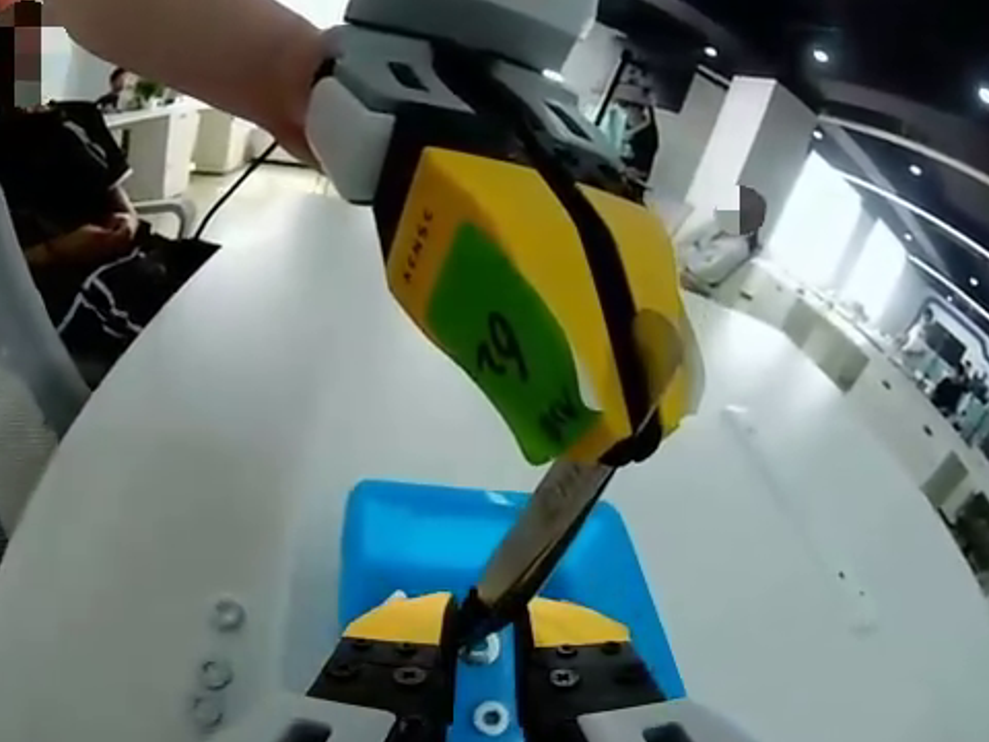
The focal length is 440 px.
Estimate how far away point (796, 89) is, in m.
2.452
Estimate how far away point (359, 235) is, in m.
0.518
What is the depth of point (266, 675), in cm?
12.9
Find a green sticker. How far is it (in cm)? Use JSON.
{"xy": [489, 318], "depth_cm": 5.5}
